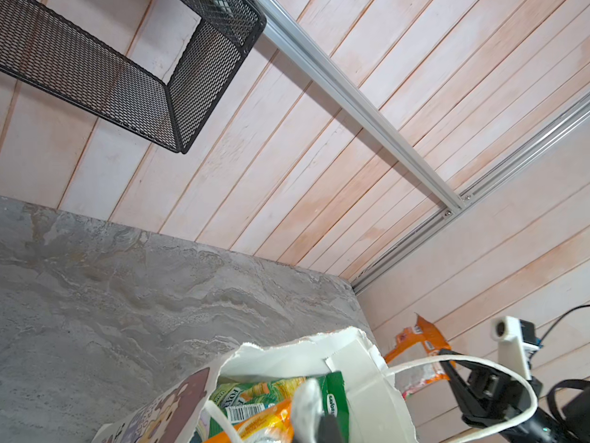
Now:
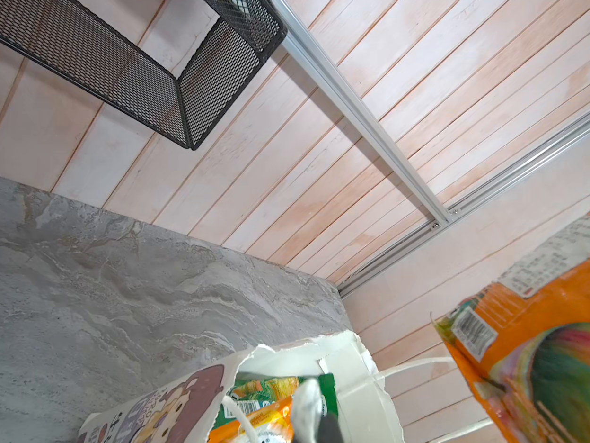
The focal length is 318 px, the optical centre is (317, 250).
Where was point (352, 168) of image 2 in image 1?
[355, 161]
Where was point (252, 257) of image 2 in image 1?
[262, 258]
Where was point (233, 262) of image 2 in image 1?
[242, 265]
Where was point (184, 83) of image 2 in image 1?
[173, 87]
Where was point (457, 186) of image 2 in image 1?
[468, 170]
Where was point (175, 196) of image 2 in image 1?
[178, 203]
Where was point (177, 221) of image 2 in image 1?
[183, 228]
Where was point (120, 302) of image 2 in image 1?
[130, 312]
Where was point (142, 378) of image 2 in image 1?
[154, 386]
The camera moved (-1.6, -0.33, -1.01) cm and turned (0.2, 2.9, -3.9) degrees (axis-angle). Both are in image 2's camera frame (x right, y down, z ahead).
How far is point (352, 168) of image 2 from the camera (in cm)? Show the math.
In image 1: (355, 161)
Lens distortion: small, but non-square pixels can throw off triangulation
Depth by eye: about 62.6 cm
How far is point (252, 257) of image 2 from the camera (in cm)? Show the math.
In image 1: (262, 258)
Lens distortion: small
With the camera's turn undone = (262, 258) rotated by (-0.2, -2.9, 3.9) degrees = (245, 255)
Parallax in x = 245 - 252 = -7 px, too small to triangulate
Depth by eye: about 72.1 cm
